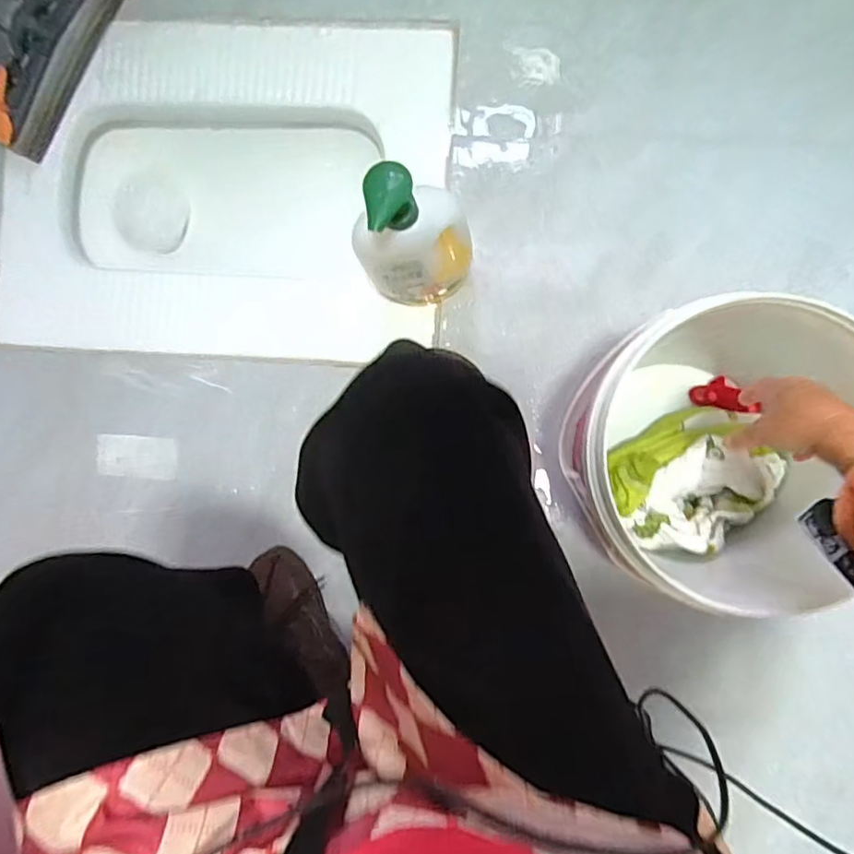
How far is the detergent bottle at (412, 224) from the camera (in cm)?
65.0
